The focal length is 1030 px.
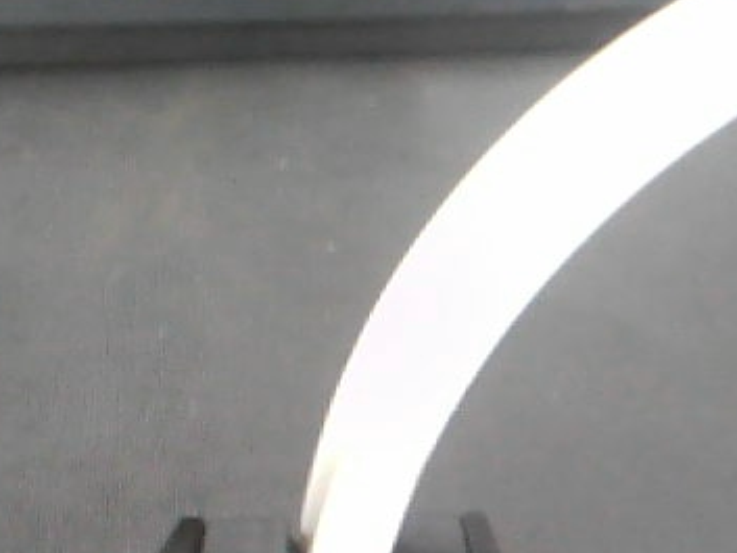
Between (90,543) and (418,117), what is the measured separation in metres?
0.478

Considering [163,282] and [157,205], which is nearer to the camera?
[163,282]

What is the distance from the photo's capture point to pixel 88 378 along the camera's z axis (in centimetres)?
58.4

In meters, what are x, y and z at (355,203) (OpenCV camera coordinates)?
(-0.009, -0.053, 0.749)

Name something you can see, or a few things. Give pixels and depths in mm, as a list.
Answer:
- white PVC pipe [504, 255]: 94 mm

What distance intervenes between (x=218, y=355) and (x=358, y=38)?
1.330ft

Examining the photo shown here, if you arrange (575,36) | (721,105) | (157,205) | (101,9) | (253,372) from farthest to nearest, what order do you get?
(575,36)
(101,9)
(157,205)
(253,372)
(721,105)

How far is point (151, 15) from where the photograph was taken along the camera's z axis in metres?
0.853

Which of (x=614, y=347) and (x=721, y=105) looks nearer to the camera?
(x=721, y=105)

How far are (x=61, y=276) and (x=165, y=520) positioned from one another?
8.48 inches

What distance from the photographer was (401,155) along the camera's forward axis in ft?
2.649

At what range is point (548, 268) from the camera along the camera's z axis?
0.093 metres

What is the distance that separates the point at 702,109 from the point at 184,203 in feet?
2.171

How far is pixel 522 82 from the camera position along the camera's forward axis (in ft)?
2.994

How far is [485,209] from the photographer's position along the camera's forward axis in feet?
0.312

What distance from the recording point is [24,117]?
811 millimetres

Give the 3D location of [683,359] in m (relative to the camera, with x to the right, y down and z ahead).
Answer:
(0.190, 0.051, 0.637)

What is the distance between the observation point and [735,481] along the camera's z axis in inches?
22.14
